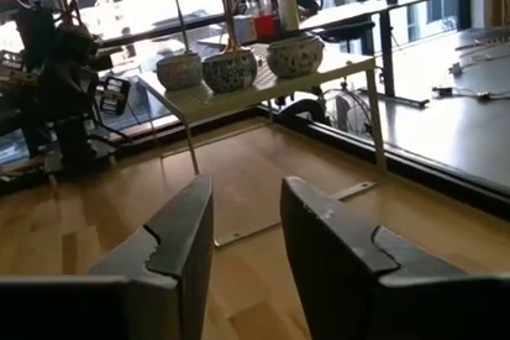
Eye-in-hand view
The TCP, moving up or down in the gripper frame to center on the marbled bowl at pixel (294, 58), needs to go 1.2 inches down.
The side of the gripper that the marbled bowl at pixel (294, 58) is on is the right.
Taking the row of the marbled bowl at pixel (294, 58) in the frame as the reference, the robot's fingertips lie below it.
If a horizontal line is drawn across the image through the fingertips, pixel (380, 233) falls below it.
